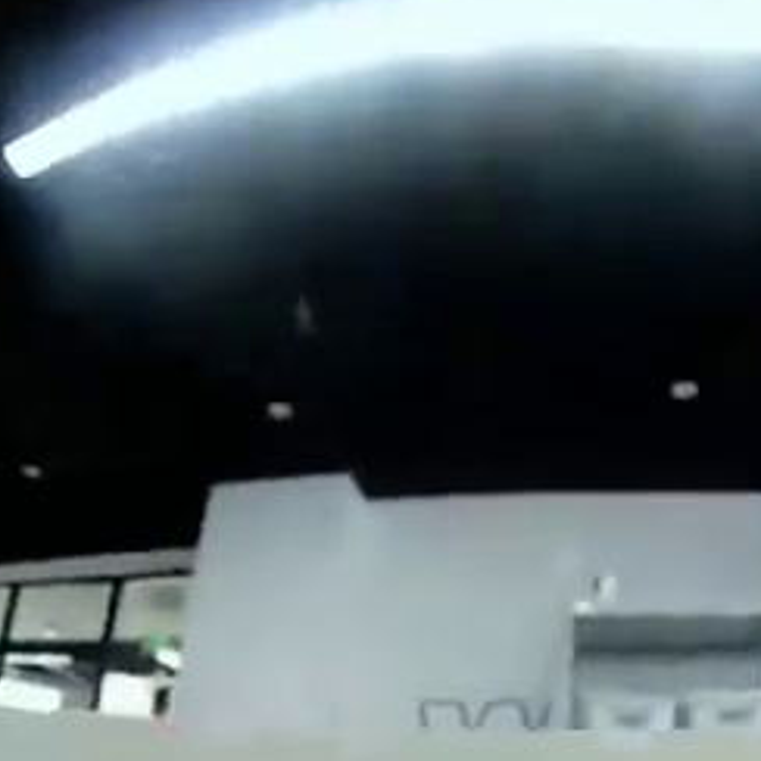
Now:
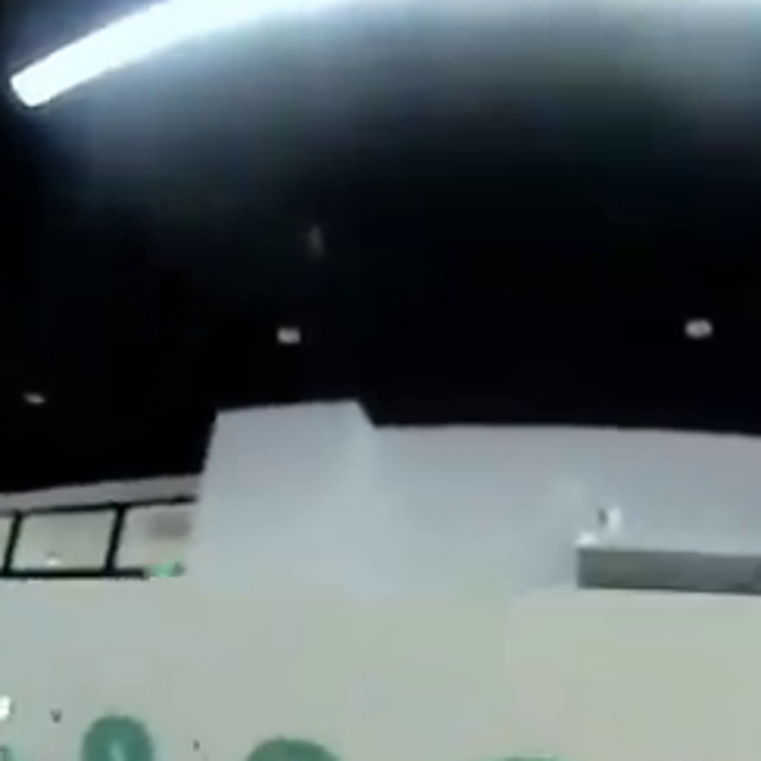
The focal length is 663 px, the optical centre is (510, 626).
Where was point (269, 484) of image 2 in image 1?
[265, 558]
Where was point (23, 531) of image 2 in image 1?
[21, 602]
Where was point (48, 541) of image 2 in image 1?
[46, 611]
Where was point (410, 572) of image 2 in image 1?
[407, 644]
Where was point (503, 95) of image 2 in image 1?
[483, 165]
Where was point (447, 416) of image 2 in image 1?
[439, 487]
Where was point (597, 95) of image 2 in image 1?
[575, 161]
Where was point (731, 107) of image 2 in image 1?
[706, 167]
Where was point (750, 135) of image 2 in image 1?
[725, 194]
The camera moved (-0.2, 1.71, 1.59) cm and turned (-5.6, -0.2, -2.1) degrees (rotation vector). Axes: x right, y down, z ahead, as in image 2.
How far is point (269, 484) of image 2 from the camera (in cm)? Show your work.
Same point in image 1: (265, 558)
Lens distortion: too large to triangulate
Depth by eye ≈ 276.7 cm
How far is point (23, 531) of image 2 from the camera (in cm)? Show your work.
Same point in image 1: (21, 602)
Lens distortion: too large to triangulate
Depth by eye ≈ 362.8 cm
